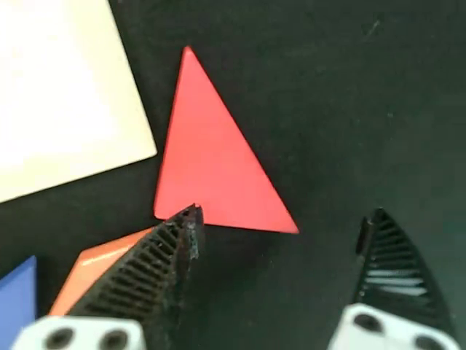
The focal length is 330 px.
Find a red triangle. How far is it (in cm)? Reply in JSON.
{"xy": [212, 170], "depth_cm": 14.7}
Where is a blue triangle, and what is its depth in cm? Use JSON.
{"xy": [18, 284], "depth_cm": 13.6}
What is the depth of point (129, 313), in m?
0.080
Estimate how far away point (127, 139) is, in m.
0.130
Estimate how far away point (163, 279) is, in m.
0.092
